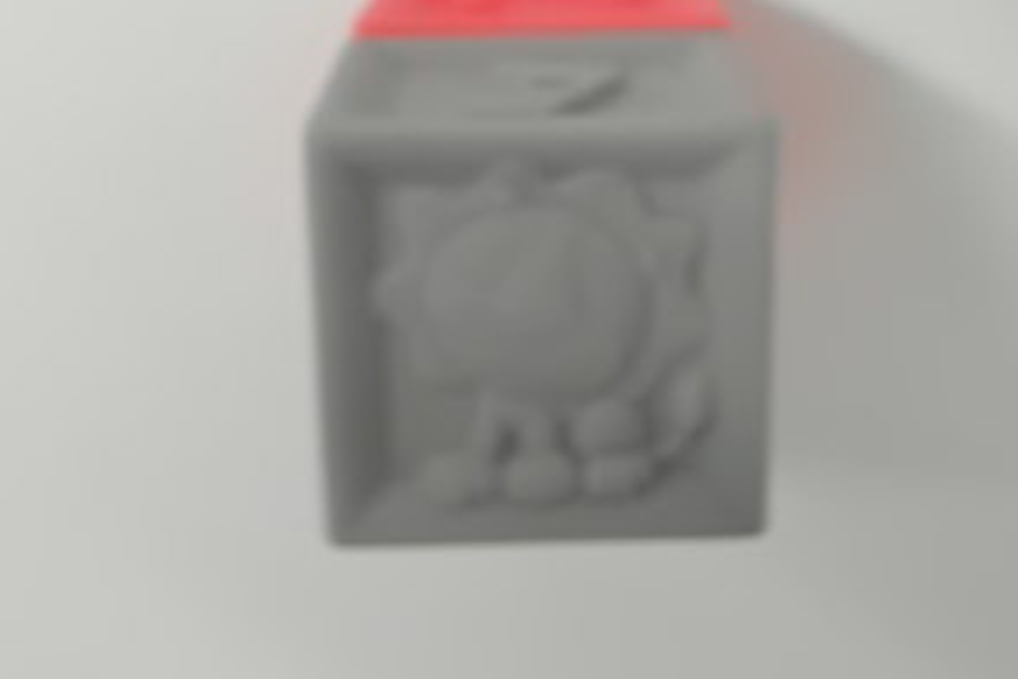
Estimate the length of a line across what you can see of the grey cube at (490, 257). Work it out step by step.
Actual span ≈ 5.4 cm
Opposite edges: (316, 257), (771, 257)
Span in the image = 771 - 316 = 455 px
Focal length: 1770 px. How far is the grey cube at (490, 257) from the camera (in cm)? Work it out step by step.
Distance from the camera = focal length * actual span / span in the image = 1770 * 5.4 / 455 = 21.0 cm
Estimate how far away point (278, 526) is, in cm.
32.9
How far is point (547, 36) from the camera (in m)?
0.246
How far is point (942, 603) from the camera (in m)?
0.334
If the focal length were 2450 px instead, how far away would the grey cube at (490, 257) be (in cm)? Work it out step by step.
Distance from the camera = focal length * actual span / span in the image = 2450 * 5.4 / 455 = 29.1 cm
